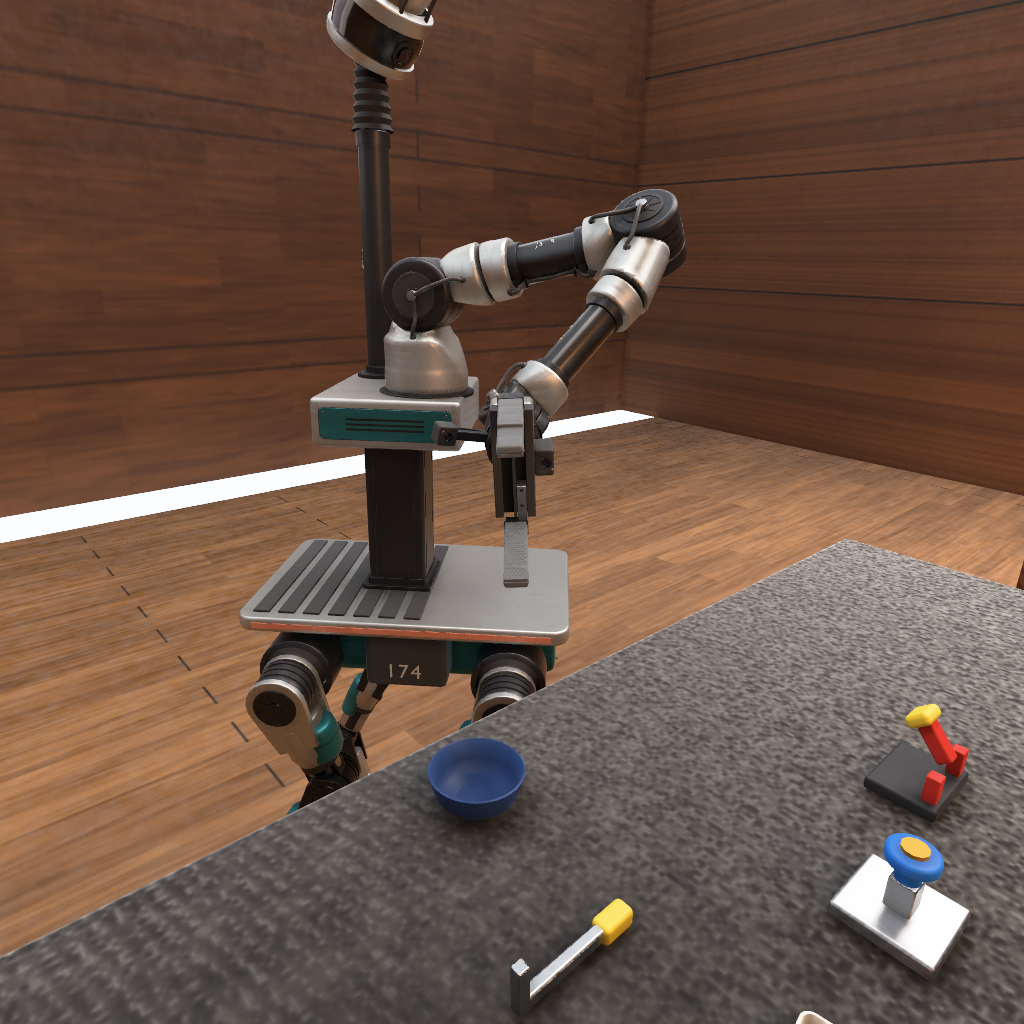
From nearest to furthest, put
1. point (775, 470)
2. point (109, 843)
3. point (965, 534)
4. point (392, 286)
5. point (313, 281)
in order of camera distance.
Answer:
1. point (392, 286)
2. point (109, 843)
3. point (965, 534)
4. point (313, 281)
5. point (775, 470)

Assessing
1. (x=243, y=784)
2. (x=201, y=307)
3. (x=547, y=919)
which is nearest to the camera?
(x=547, y=919)

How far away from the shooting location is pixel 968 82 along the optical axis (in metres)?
4.203

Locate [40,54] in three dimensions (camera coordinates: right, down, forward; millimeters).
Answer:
(-2175, -2110, 3291)

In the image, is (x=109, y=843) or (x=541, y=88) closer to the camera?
(x=109, y=843)

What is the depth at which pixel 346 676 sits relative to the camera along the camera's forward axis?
2.354 meters

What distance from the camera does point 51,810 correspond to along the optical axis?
69.42 inches

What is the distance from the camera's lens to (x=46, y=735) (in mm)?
2035

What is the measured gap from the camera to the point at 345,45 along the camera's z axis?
110.2 cm

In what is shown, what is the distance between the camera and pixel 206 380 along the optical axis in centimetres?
416.2

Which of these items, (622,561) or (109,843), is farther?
(622,561)

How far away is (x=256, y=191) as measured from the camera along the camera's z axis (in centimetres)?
406.9

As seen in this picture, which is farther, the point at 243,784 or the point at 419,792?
the point at 243,784

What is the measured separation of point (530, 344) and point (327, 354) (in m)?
1.787

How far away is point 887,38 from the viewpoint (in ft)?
14.657

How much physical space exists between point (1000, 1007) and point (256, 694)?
0.954 meters

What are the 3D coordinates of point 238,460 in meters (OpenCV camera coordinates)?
(-1.692, -0.319, 4.414)

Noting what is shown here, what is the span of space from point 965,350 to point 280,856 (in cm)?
507.4

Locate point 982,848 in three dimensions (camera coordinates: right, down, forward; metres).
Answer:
(0.482, 0.344, 0.730)

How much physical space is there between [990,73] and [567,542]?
12.158 feet

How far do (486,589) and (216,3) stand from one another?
156.14 inches

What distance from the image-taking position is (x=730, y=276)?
5596 millimetres

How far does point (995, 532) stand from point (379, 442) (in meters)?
3.846
